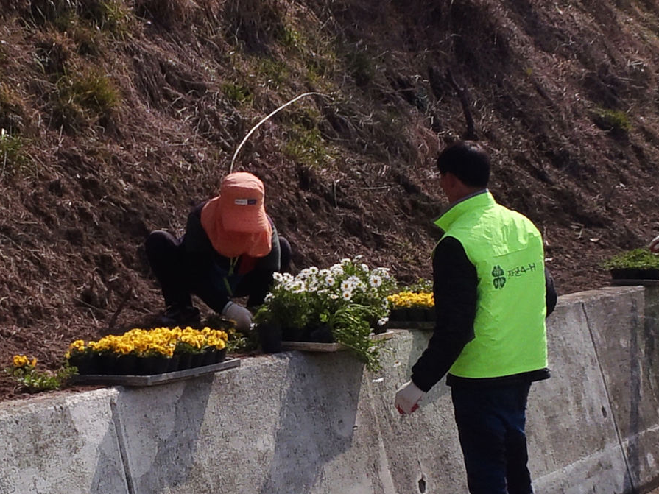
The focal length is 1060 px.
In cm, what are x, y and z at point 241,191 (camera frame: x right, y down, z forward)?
(-53, -34, 642)

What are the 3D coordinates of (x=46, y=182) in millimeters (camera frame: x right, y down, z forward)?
(-1942, -441, 7351)

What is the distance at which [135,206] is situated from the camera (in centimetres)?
772

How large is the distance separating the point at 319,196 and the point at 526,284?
4.22 m

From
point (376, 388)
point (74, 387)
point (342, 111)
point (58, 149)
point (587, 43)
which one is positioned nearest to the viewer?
point (74, 387)

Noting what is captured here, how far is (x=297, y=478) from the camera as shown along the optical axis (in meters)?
5.18

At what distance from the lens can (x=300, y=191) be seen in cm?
893

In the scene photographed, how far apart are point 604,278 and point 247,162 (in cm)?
347

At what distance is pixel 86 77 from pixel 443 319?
4.39 meters

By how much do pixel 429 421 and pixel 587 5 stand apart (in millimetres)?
11286

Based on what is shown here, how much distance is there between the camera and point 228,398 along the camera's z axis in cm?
494

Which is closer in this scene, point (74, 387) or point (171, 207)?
point (74, 387)

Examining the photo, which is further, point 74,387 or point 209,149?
point 209,149

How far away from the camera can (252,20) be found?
33.4ft

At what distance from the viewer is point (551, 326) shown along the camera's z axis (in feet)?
23.6

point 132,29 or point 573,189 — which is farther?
point 573,189

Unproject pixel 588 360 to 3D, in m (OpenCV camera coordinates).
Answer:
(1.85, 0.81, 7.50)

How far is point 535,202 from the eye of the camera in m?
11.3

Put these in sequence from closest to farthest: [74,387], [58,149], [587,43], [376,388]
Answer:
[74,387]
[376,388]
[58,149]
[587,43]

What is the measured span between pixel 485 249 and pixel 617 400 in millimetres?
3358

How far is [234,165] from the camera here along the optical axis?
343 inches

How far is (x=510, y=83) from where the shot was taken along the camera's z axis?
12715mm

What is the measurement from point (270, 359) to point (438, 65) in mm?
7383
